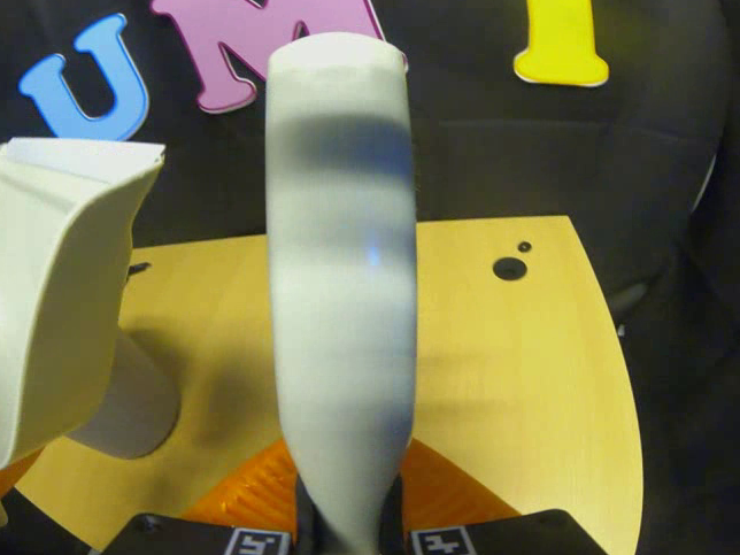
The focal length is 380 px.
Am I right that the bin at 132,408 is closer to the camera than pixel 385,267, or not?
No.

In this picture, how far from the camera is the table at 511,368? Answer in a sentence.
The camera sees the table at 511,368 at a depth of 43.2 cm.

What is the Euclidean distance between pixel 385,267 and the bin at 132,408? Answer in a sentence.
Between pixel 385,267 and the bin at 132,408, the distance is 43.8 cm.

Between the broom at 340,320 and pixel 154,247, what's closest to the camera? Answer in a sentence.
Checking the broom at 340,320 against pixel 154,247, the one with less depth is the broom at 340,320.

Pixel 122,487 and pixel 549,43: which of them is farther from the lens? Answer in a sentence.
Of pixel 122,487 and pixel 549,43, the one with the larger depth is pixel 549,43.

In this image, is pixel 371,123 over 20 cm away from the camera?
No.

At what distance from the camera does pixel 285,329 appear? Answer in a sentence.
Seen from the camera, pixel 285,329 lies at a depth of 8.7 cm.

